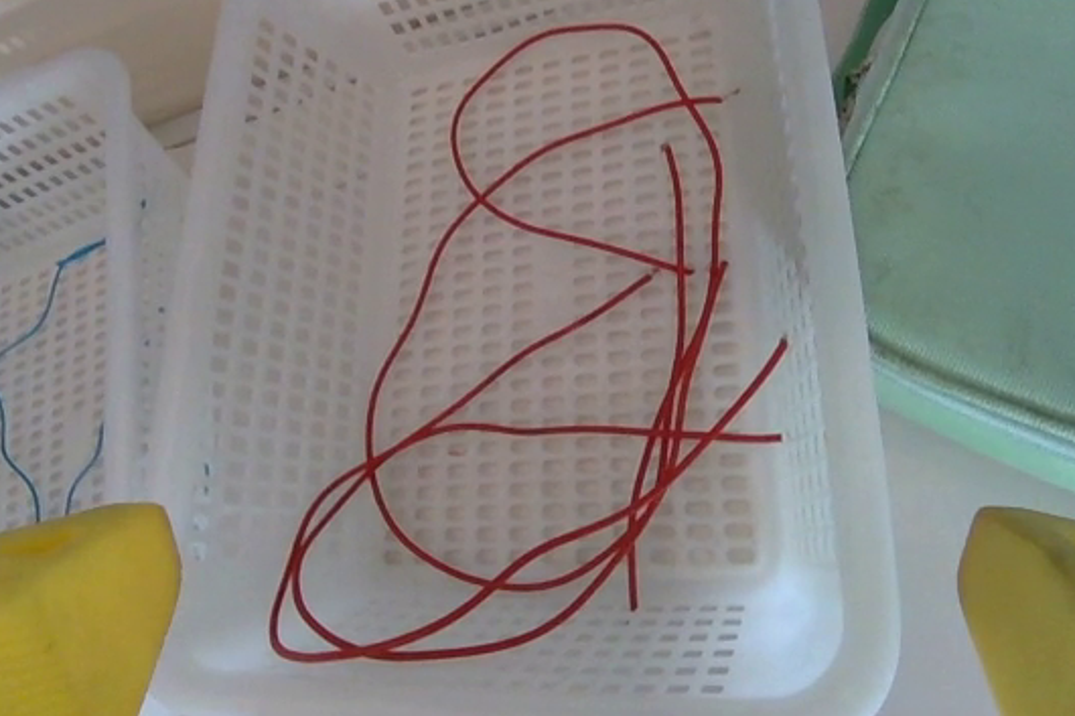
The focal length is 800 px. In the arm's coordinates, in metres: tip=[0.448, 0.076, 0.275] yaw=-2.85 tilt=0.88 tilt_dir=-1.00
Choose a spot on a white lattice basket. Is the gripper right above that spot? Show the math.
White lattice basket: pixel (816, 181)
Going straight down, the gripper lands at: (763, 561)
Error right in the picture ≈ 0.035 m
Error up in the picture ≈ 0.115 m
Picture right, in the arm's axes = (cos(yaw), sin(yaw)) = (cos(-2.85), sin(-2.85)) = (-0.958, -0.287)
Picture up, in the arm's axes = (-sin(yaw), cos(yaw)) = (0.287, -0.958)
Move = error right × picture right + error up × picture up = 0.035 × (-0.958, -0.287) + 0.115 × (0.287, -0.958) = (-0.001, -0.120) m
Target = tip + move = (0.448, 0.076) + (-0.001, -0.120) = (0.447, -0.044) m
Distance to move = √((-0.001)² + (-0.120)²) = 0.120 m
Lined up (within 0.02 m)? 0.120 ≥ 0.02, so no
